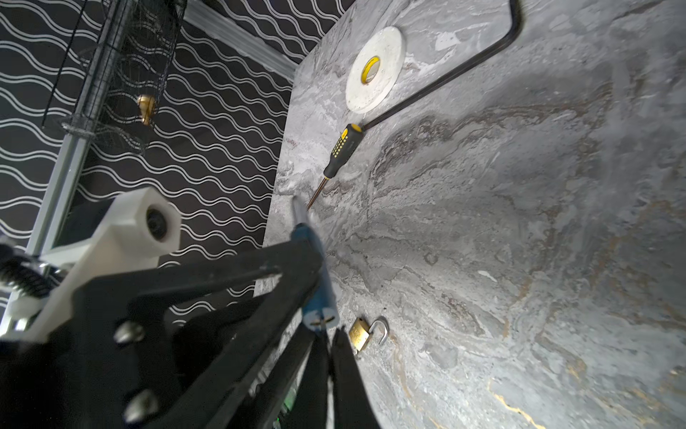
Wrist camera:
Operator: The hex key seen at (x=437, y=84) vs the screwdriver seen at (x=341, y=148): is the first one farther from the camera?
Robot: no
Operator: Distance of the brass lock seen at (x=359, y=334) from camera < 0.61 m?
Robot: yes
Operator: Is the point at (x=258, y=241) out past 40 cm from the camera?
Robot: yes
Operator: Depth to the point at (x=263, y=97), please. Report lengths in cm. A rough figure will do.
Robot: 70 cm
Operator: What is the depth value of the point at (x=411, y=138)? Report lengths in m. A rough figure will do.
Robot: 0.29 m
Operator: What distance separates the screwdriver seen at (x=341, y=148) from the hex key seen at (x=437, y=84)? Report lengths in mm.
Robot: 148 mm
